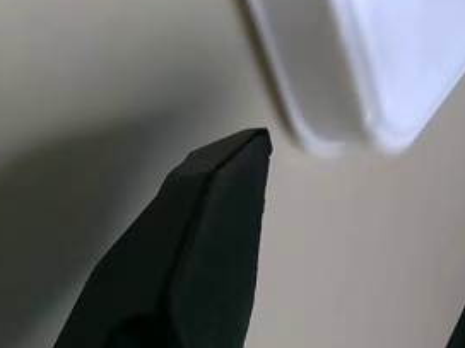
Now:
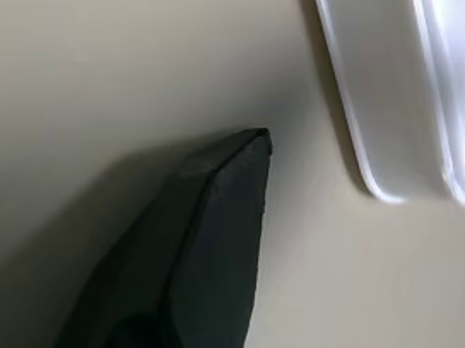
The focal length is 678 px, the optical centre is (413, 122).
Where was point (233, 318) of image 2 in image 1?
on the gripper
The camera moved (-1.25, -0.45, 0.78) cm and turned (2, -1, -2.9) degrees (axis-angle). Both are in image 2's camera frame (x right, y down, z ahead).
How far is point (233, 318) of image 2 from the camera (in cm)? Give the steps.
Match in image 1: it moves with the camera, so can't triangulate
Estimated depth: about 9.9 cm
